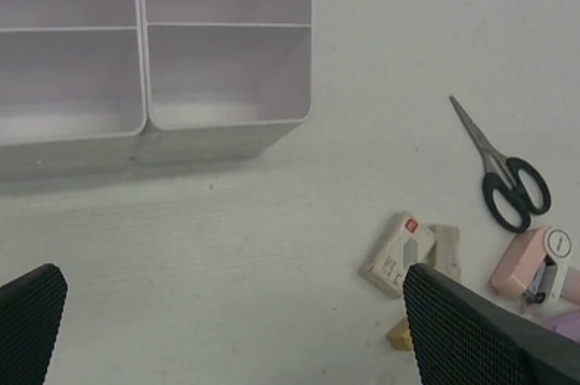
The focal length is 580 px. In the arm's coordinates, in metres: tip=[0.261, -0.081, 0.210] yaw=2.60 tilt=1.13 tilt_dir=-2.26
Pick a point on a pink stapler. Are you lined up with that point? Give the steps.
Pink stapler: pixel (535, 271)
Going straight down, the gripper lands at: (134, 334)
Gap right in the picture ≈ 0.277 m
Gap up in the picture ≈ 0.048 m
Picture right, in the arm's axes = (cos(yaw), sin(yaw)) = (cos(2.60), sin(2.60)) = (-0.857, 0.516)
Picture up, in the arm's axes = (-sin(yaw), cos(yaw)) = (-0.516, -0.857)
Move = gap right × picture right + gap up × picture up = 0.277 × (-0.857, 0.516) + 0.048 × (-0.516, -0.857) = (-0.262, 0.102) m
Target = tip + move = (0.261, -0.081) + (-0.262, 0.102) = (-0.001, 0.021) m
Length of the move = √((-0.262)² + 0.102²) = 0.281 m
Lined up (within 0.02 m)? 0.281 ≥ 0.02, so no
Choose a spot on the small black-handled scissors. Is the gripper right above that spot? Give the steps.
Small black-handled scissors: pixel (502, 180)
Going straight down, the gripper lands at: (134, 334)
Gap right in the picture ≈ 0.273 m
Gap up in the picture ≈ 0.121 m
Picture right, in the arm's axes = (cos(yaw), sin(yaw)) = (cos(2.60), sin(2.60)) = (-0.857, 0.516)
Picture up, in the arm's axes = (-sin(yaw), cos(yaw)) = (-0.516, -0.857)
Move = gap right × picture right + gap up × picture up = 0.273 × (-0.857, 0.516) + 0.121 × (-0.516, -0.857) = (-0.296, 0.037) m
Target = tip + move = (0.261, -0.081) + (-0.296, 0.037) = (-0.035, -0.044) m
Length of the move = √((-0.296)² + 0.037²) = 0.298 m
Lined up (within 0.02 m)? 0.298 ≥ 0.02, so no
